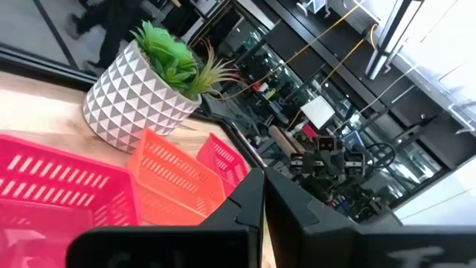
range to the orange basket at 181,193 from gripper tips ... 31.4 cm.
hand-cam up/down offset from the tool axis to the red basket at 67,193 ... Down 7.2 cm.
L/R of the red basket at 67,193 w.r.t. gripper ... Left.
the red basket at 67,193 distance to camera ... 22.5 cm.
